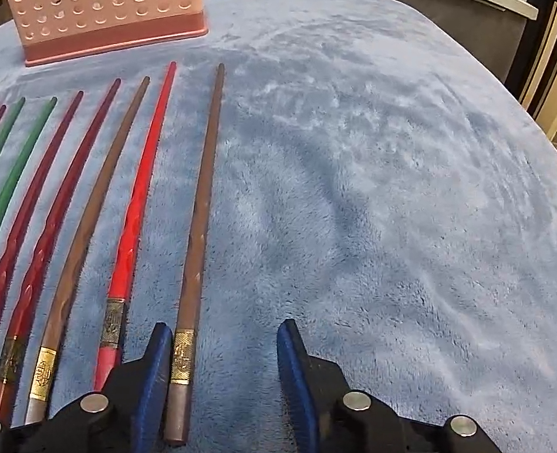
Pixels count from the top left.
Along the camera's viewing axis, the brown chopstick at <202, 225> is 15.2 cm out.
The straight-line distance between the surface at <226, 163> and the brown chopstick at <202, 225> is 4.1 cm.
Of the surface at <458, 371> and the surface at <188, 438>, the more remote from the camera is the surface at <458, 371>.
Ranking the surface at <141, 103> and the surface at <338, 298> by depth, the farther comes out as the surface at <141, 103>.
